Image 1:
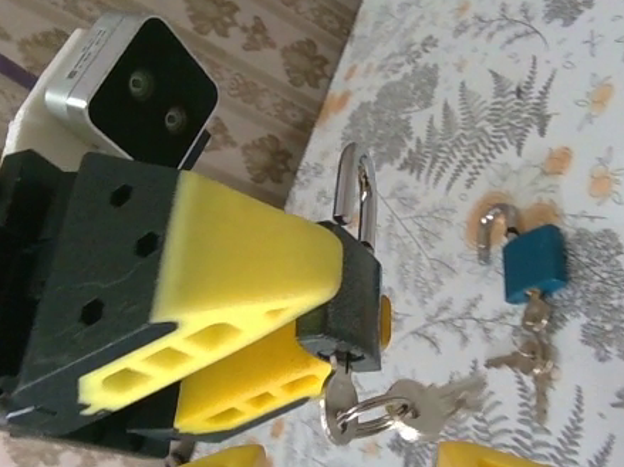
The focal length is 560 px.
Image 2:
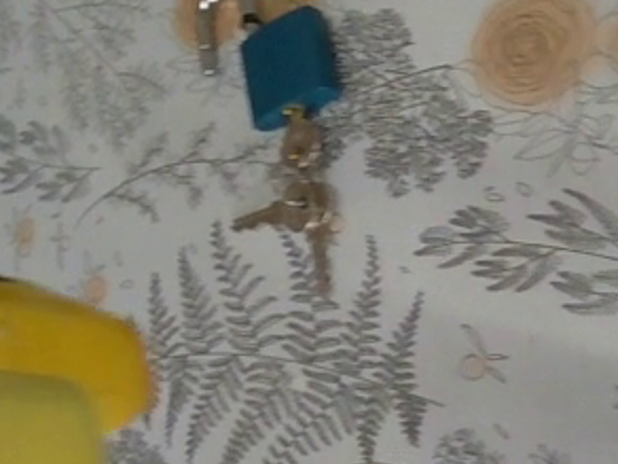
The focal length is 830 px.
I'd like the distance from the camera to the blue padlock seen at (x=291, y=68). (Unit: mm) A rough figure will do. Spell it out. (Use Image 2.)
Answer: Three hundred millimetres.
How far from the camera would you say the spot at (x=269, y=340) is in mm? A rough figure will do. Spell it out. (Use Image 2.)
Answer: Three hundred seven millimetres.
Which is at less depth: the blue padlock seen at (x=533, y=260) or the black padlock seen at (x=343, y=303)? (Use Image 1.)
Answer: The black padlock.
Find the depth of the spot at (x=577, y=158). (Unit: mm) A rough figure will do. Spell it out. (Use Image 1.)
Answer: Three hundred ten millimetres.
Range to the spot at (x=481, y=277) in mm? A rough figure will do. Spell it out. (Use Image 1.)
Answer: Three hundred forty-three millimetres.
